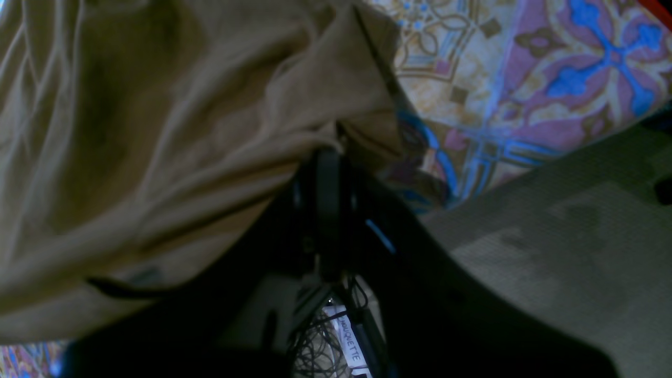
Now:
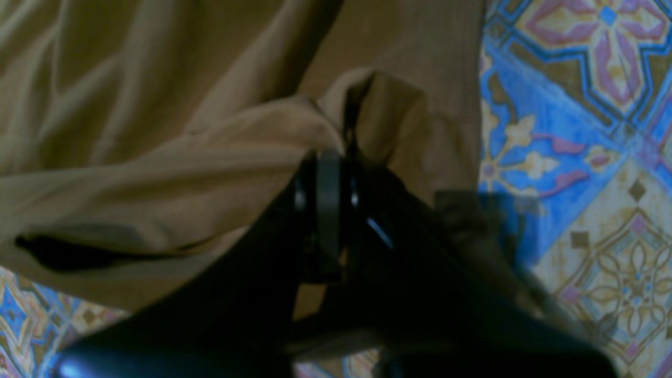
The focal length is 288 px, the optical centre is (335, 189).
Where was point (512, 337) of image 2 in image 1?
on the gripper
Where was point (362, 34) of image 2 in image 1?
out of view
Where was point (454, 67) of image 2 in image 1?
out of view
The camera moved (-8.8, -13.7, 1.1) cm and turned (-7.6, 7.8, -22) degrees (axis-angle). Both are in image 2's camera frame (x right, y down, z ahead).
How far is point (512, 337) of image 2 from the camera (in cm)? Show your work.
Same point in image 1: it moves with the camera, so can't triangulate
Depth ≈ 4.8 cm
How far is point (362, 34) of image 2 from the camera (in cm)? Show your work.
Same point in image 1: out of view, so can't triangulate
Depth ≈ 13.2 cm
